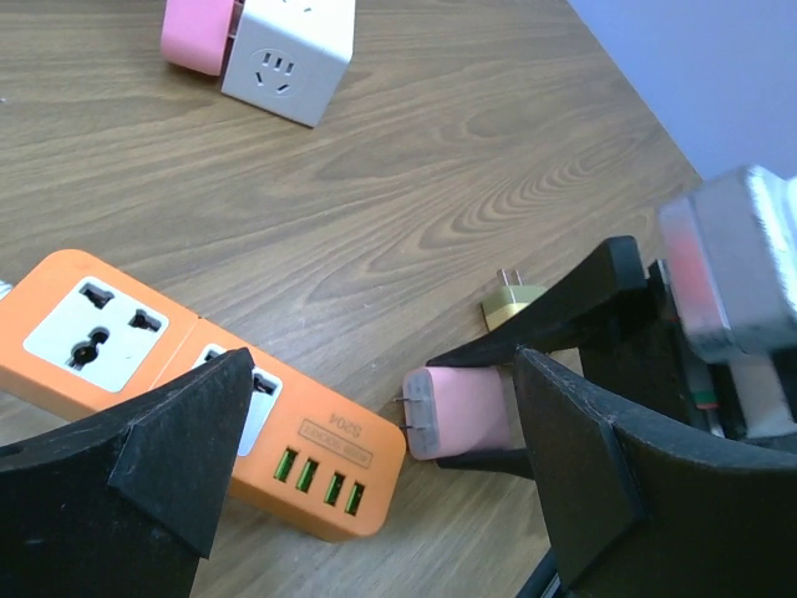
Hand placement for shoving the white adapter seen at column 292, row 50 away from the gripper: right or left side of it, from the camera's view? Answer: Right
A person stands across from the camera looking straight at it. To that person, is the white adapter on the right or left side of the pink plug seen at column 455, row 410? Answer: Right
